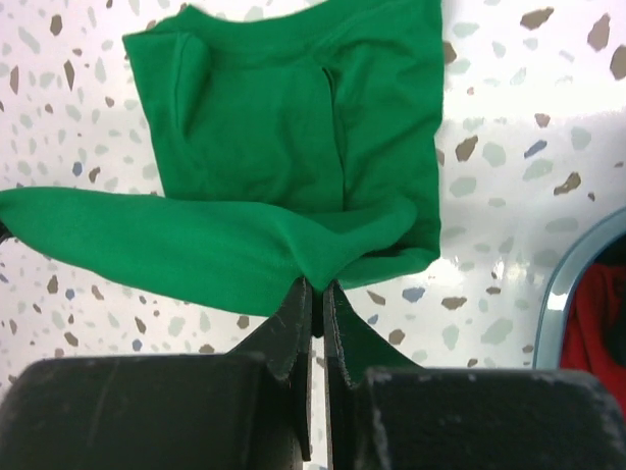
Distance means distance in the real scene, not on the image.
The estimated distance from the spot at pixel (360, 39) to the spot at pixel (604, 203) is 205mm.
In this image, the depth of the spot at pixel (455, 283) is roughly 313mm.
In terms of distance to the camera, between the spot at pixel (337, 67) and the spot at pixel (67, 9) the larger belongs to the spot at pixel (67, 9).
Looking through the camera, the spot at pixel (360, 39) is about 286mm away.
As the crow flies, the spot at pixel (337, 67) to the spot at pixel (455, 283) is 189mm.
